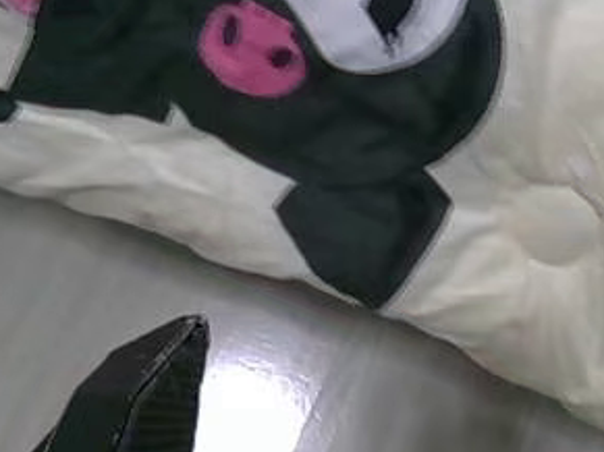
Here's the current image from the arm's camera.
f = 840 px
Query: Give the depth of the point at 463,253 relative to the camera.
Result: 336 mm
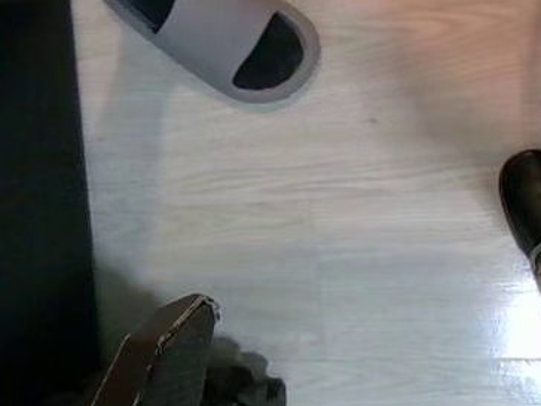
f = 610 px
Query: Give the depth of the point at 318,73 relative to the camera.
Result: 633 mm
